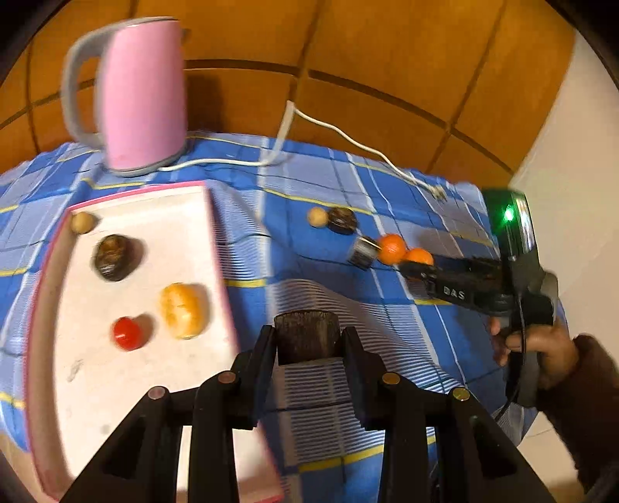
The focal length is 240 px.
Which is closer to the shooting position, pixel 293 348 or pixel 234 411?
pixel 234 411

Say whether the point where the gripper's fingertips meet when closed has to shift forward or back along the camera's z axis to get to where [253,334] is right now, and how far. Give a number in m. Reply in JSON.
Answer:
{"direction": "forward", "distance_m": 0.051}

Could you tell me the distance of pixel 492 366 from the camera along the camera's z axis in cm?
21.7

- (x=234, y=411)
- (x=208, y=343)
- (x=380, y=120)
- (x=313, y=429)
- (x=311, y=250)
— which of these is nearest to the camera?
(x=234, y=411)

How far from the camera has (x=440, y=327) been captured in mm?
240

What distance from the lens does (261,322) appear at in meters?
0.191

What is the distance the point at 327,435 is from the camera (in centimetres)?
14.3

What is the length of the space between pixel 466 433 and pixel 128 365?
0.203 meters

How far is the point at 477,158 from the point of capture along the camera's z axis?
0.516 m

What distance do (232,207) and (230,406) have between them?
0.222 m

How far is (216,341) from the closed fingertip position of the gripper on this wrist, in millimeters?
82

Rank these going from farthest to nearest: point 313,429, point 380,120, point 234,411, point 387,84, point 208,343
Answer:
point 380,120 > point 387,84 > point 208,343 > point 313,429 > point 234,411

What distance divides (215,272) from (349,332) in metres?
0.117

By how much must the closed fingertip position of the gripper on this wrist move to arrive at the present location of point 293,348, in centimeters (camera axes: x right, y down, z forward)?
(-0.7, 0.2, -2.4)

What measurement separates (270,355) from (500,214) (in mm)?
185

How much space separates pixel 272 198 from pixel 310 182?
8.6 cm

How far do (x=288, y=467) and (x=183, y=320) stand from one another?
0.423 ft

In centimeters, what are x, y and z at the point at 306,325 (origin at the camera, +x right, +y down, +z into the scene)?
(0.0, 2.6, 10.8)

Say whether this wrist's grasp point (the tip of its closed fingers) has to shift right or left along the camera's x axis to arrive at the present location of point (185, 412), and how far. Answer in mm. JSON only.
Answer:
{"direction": "left", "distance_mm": 40}

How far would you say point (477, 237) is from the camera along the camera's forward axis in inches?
16.95

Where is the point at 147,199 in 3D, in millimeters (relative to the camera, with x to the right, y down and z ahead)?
(-186, -81, 222)

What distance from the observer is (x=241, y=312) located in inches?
7.53

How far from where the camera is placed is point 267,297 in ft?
0.673

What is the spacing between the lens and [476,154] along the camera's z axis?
1.654 feet

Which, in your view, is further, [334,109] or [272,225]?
[334,109]

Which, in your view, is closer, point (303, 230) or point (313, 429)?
point (313, 429)

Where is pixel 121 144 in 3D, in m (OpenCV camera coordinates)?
(-0.262, -0.176, 0.222)
